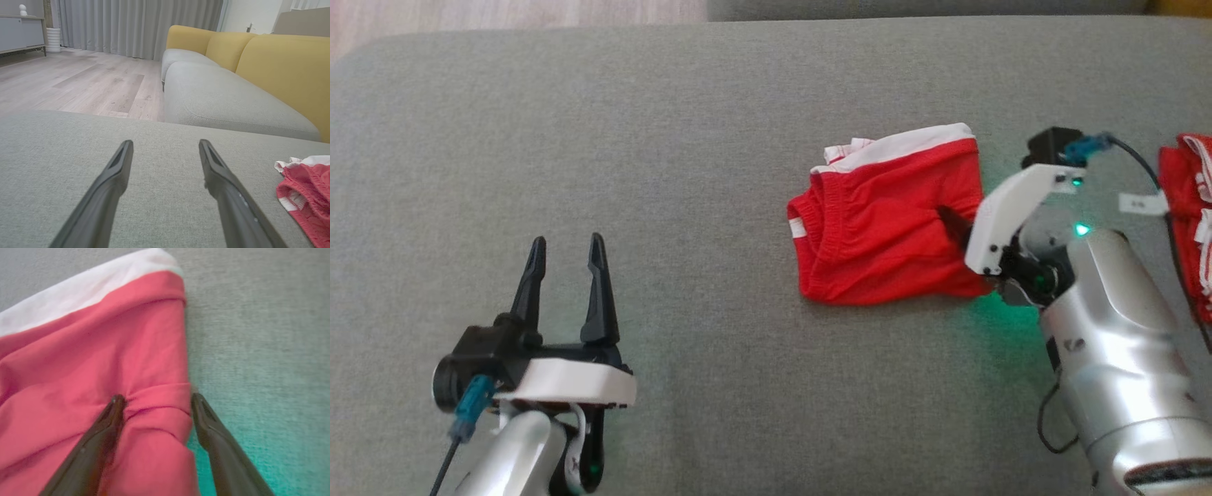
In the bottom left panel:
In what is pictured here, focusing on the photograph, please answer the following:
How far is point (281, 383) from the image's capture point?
93mm

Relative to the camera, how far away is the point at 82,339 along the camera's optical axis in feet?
0.319

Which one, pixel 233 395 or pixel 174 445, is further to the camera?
pixel 233 395

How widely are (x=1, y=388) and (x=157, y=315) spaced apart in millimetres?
109

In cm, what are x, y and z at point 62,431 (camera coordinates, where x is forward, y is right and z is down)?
(9.1, -5.9, 3.4)

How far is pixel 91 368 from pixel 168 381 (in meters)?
0.047

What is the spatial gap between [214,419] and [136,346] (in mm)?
58

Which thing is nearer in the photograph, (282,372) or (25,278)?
(282,372)

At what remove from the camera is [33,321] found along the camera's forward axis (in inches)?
4.03

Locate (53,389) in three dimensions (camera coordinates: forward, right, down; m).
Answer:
(0.102, -0.070, 0.011)

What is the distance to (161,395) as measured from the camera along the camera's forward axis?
0.086 m

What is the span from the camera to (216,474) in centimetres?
6.7

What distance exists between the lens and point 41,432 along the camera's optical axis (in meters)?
0.093

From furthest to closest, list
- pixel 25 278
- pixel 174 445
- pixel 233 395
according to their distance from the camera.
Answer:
pixel 25 278 → pixel 233 395 → pixel 174 445

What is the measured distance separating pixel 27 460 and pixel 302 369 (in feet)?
0.556

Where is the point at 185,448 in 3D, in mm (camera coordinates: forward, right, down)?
(78, 10, 36)

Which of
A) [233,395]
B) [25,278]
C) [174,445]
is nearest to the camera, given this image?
[174,445]

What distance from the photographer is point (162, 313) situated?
0.306ft

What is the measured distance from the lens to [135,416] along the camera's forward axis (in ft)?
0.288

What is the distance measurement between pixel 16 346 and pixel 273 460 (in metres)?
0.162

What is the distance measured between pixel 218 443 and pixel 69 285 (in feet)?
0.392

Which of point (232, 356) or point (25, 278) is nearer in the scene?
point (232, 356)

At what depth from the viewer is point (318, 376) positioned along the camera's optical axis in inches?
3.55
